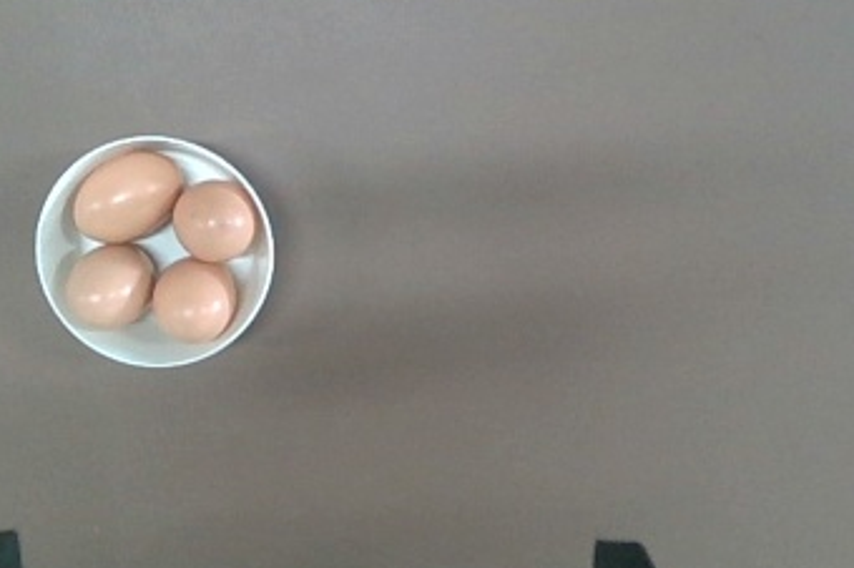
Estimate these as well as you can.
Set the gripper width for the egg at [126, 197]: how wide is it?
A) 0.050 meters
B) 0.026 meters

A

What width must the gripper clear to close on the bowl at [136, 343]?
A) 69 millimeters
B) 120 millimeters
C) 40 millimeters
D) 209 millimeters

B

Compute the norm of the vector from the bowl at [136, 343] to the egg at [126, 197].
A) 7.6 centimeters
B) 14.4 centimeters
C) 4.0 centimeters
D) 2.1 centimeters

A

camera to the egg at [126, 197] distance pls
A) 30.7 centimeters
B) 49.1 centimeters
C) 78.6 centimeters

B

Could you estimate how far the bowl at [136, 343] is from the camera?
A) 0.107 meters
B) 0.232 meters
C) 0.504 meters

C

